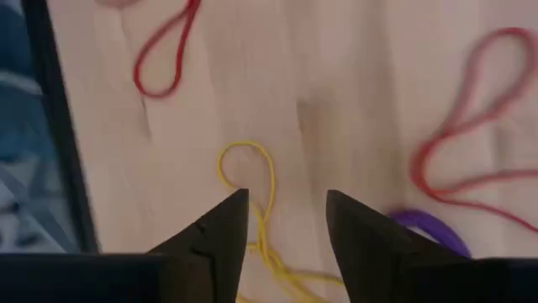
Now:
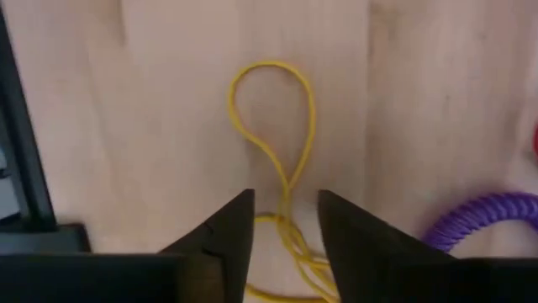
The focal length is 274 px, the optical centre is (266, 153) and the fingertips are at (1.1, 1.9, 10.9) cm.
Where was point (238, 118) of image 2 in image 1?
[223, 176]
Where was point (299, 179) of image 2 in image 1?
[270, 216]
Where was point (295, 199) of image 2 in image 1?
[269, 231]
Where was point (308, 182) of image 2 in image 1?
[275, 217]
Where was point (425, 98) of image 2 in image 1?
[340, 154]
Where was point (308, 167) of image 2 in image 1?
[274, 207]
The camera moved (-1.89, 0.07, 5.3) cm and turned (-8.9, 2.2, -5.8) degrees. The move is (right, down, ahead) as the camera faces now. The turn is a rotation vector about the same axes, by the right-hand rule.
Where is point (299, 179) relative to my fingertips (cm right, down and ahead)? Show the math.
Match in image 1: (270, 216)
Lens distortion: small
With the camera's turn undone = (270, 216) rotated by (8.9, -2.2, 5.8) degrees = (255, 172)
Shift in x = 255 - 299 = -44 px
Pixels from centre = 255 - 266 = -11 px
Depth = (focal length × move right - pixels from centre × move ahead) / shift = (274 × (-1.89) - (-11) × 5.3) / (-44) = (-517.86 - (-58.3)) / (-44) = -459.56 / (-44) = 10.4 cm
Right of the camera = (x - centre x) × depth / focal length = (299 - 266) × 10.4 / 274 = 1.3 cm
Down from the camera = (y - centre y) × depth / focal length = (179 - 153) × 10.4 / 274 = 1.0 cm
Offset = (right, down, depth) - fingertips = (1.3, 1.0, 10.4) - (1.1, 1.9, 10.9) = (0.2, -0.9, -0.5) cm
Would the fingertips close on that exact spot? yes
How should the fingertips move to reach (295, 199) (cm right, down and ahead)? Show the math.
Match in image 1: (269, 231)
Lens distortion: small
With the camera's turn undone = (269, 231) rotated by (8.9, -2.2, 5.8) degrees = (253, 186)
Shift in x = 253 - 295 = -42 px
Pixels from centre = 253 - 266 = -13 px
Depth = (focal length × move right - pixels from centre × move ahead) / shift = (274 × (-1.89) - (-13) × 5.3) / (-42) = (-517.86 - (-68.9)) / (-42) = -448.96 / (-42) = 10.7 cm
Right of the camera = (x - centre x) × depth / focal length = (295 - 266) × 10.7 / 274 = 1.1 cm
Down from the camera = (y - centre y) × depth / focal length = (199 - 153) × 10.7 / 274 = 1.8 cm
Offset = (right, down, depth) - fingertips = (1.1, 1.8, 10.7) - (1.1, 1.9, 10.9) = (0.0, -0.1, -0.2) cm
Would the fingertips close on that exact spot? yes
